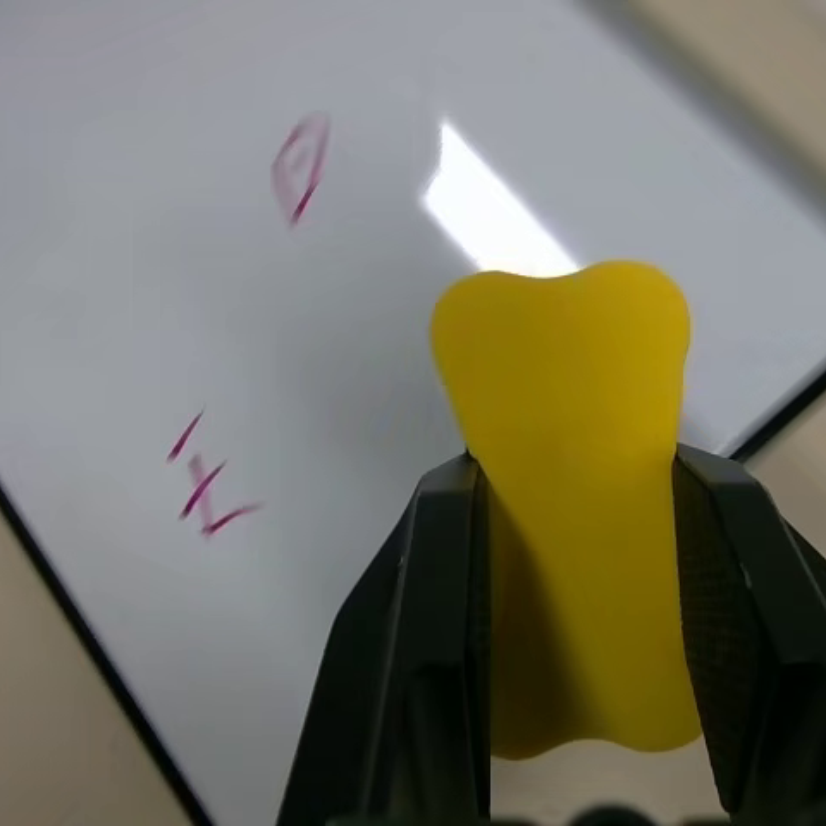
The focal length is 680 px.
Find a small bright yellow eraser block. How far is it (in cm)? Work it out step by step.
Location: (561, 369)
Opposite edges: (557, 279), (584, 737)
Apparent size = sqrt((584 - 557)^2 + (737 - 279)^2) = 459 px
Actual size: about 6.2 cm
Depth = focal length * actual size / apparent size = 680 * 6.2 / 459 = 9.2 cm
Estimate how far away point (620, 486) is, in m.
0.092
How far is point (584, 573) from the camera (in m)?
0.091
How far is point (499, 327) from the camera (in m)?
0.095
